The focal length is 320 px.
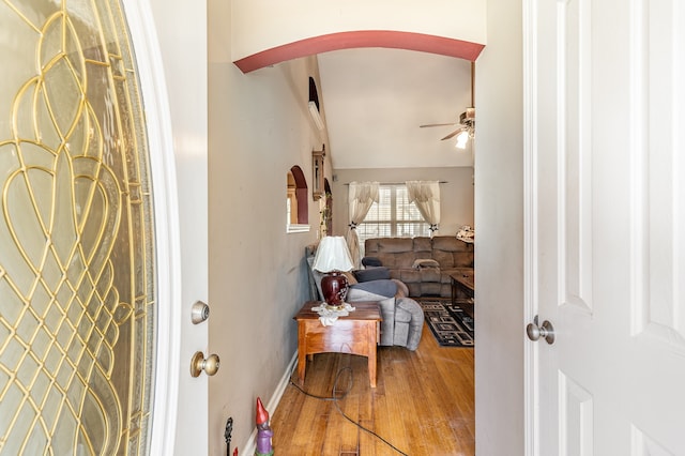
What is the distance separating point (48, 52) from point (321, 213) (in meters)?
4.69

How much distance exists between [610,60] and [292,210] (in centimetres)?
359

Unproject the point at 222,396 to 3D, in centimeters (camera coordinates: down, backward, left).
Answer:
(74, -139, 53)

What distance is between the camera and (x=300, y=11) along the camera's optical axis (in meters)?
1.44

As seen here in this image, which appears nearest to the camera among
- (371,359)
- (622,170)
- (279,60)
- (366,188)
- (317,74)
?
(622,170)

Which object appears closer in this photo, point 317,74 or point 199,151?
point 199,151

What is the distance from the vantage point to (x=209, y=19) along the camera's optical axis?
1267 mm

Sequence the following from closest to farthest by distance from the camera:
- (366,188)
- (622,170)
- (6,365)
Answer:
(6,365)
(622,170)
(366,188)

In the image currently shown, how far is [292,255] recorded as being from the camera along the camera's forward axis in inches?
112

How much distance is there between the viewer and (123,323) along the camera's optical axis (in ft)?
1.85

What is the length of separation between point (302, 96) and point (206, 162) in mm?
2813

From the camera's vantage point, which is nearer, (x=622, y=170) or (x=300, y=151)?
(x=622, y=170)

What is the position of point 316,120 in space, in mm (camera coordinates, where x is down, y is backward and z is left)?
(-1417, -4184, 345)

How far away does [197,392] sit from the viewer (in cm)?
76

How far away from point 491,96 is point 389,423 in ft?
6.23

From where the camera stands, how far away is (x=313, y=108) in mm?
3783

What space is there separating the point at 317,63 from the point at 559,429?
4997mm

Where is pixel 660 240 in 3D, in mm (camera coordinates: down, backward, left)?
(22, -564, -566)

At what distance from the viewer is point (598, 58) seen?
0.71 metres

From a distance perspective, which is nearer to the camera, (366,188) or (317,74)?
(317,74)

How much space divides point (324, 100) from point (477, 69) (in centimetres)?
440

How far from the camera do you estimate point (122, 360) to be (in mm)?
561

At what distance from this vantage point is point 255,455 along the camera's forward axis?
1.57 metres
